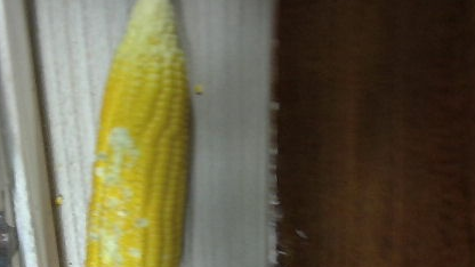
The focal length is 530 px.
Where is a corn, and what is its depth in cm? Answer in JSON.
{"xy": [141, 168], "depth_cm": 26.2}
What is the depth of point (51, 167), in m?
0.313
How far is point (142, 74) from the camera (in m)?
0.257
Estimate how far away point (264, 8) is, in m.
0.292
